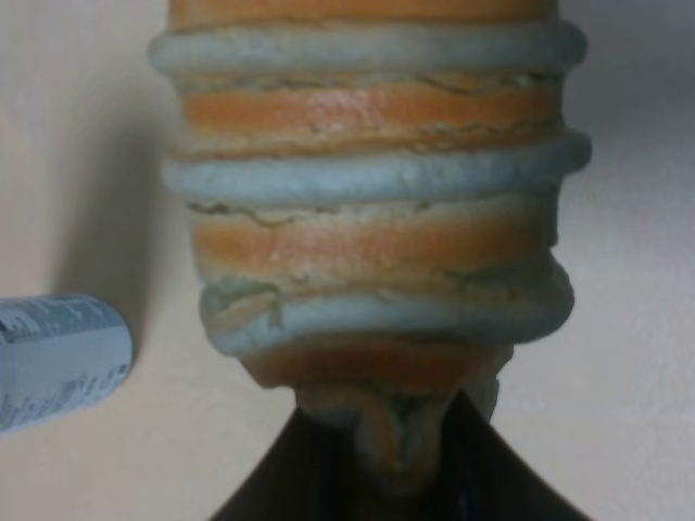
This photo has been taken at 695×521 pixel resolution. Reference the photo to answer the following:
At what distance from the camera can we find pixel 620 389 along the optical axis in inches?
9.21

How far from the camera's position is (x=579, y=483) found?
236mm

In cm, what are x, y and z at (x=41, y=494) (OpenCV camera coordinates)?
(-14.0, 10.9, 30.6)

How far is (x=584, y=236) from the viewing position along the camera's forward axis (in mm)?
240

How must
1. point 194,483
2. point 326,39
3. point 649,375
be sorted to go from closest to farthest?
point 326,39 < point 649,375 < point 194,483

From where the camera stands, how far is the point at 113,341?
0.904 ft

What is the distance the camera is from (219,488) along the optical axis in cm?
27.8

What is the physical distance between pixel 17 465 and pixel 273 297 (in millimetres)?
285

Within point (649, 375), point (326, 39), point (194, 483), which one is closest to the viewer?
point (326, 39)

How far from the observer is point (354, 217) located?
0.081m

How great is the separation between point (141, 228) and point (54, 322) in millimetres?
69

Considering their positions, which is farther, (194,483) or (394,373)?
(194,483)

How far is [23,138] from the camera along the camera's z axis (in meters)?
0.329

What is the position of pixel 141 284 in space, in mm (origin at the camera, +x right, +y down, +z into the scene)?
(-92, 13, 299)

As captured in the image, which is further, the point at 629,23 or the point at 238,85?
the point at 629,23

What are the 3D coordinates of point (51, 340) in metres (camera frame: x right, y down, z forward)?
(-0.105, 0.030, 0.238)

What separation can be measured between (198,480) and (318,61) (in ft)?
0.797

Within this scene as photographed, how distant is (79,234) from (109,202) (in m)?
0.021

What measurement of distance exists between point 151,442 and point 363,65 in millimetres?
253

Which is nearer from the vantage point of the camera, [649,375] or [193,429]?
[649,375]

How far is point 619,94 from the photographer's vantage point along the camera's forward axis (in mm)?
239

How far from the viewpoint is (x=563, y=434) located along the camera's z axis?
0.783 ft

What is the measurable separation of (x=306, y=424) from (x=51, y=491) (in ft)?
0.875
